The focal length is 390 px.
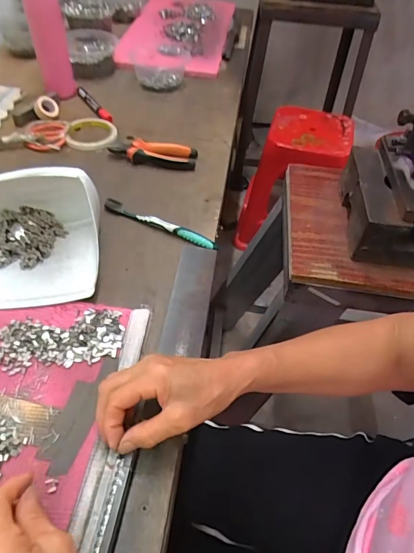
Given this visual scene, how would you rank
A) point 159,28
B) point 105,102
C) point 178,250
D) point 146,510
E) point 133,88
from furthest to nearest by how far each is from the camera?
point 159,28 > point 133,88 > point 105,102 > point 178,250 > point 146,510

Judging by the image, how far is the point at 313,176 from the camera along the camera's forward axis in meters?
0.748

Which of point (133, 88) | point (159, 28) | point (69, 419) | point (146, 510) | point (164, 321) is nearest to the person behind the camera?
point (146, 510)

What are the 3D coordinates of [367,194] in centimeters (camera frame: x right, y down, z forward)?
(24.2, -12.4, 58.9)

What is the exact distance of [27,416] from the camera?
0.377 metres

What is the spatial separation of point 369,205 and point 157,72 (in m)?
0.574

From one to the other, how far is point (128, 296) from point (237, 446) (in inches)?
10.50

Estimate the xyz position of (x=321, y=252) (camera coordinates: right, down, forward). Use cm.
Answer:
(18.0, -3.8, 61.3)

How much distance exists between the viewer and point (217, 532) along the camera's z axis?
0.513m

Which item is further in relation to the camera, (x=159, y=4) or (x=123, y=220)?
(x=159, y=4)

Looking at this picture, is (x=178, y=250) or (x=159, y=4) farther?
(x=159, y=4)

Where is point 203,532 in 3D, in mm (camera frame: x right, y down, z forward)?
(-5, 334, 513)

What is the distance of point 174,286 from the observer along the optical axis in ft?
1.630

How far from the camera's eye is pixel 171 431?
0.328 metres

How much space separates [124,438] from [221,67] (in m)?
0.927

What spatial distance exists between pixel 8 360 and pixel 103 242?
0.657 feet

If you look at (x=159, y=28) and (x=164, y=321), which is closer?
(x=164, y=321)

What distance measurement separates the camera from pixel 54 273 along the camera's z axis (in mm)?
492

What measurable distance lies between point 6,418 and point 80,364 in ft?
0.269

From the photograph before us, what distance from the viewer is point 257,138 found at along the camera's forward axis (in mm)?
2070

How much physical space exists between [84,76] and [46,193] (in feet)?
1.599

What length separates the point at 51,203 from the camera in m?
0.545

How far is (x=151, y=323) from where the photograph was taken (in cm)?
46.8
